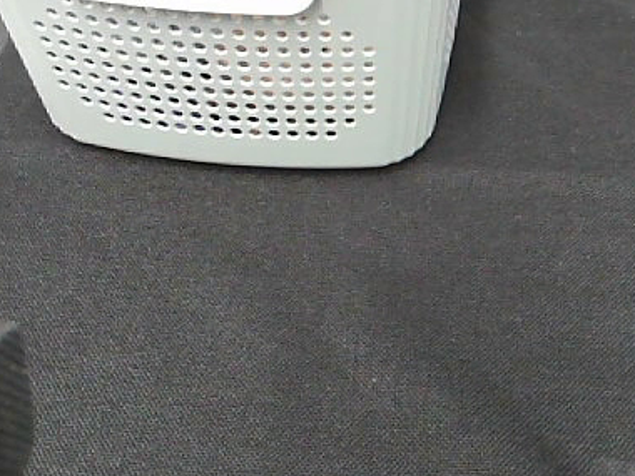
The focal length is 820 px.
Q: Now determine: the basket at [249, 50] or the spot at [27, 122], which is farther from the camera?
(1) the spot at [27, 122]
(2) the basket at [249, 50]
A: 1
Q: Roughly how far is the spot at [27, 122] from the basket at [249, 50] in the actual scene?
(1) 0.10 m
(2) 0.18 m
A: 2
Q: Depth check: which is nearer the camera, the spot at [513, 436] or the spot at [386, 121]?
(1) the spot at [513, 436]
(2) the spot at [386, 121]
A: 1
